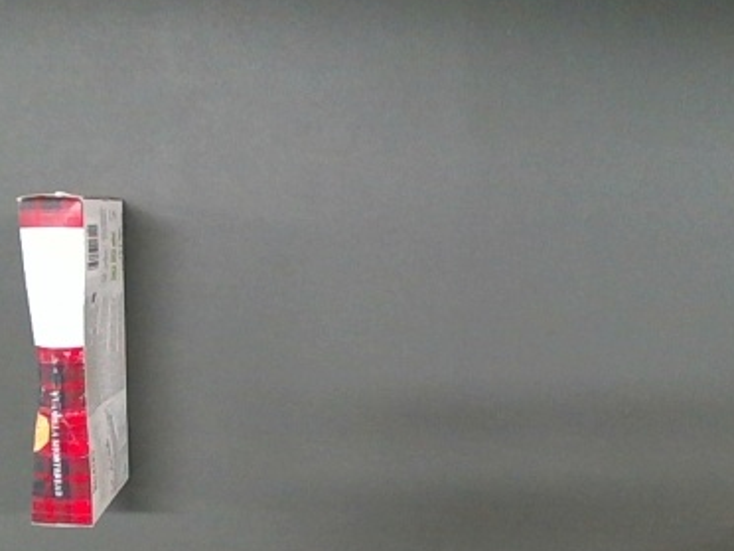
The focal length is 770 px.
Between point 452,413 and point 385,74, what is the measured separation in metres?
0.241

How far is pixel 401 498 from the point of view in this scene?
1.836ft

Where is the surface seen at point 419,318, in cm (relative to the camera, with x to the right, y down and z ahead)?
(3.6, 3.2, 55.0)

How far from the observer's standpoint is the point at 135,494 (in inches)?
21.41

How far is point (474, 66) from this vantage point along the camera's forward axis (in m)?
0.540

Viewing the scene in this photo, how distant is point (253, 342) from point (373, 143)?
6.37 inches

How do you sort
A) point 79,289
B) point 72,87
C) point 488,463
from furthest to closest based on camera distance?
point 488,463 → point 72,87 → point 79,289

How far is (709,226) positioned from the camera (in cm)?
56.1

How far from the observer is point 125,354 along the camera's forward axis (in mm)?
529

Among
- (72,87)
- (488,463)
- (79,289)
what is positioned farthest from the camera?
(488,463)

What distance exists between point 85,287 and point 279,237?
14.6cm

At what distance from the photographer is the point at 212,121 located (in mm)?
528

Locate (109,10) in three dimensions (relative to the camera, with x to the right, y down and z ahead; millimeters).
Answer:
(-172, -175, 518)

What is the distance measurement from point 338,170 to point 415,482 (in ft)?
0.763

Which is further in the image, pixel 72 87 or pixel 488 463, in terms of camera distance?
pixel 488 463

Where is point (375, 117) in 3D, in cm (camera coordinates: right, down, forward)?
(0.5, -10.6, 53.8)

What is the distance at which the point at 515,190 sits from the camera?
54.9 cm

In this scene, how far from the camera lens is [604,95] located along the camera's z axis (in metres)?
0.549

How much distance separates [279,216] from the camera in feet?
1.765

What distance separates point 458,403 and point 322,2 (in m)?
0.291

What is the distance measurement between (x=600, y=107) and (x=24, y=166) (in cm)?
39.5

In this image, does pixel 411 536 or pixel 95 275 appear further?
pixel 411 536
